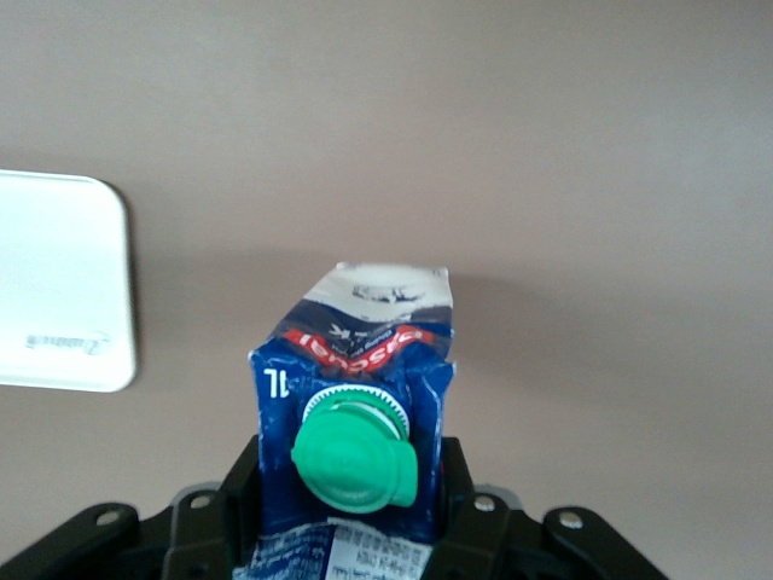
By my estimate, the green cap seen at 353,453 is 120mm from the camera.
To grasp the green cap seen at 353,453, the gripper must open about 31mm.
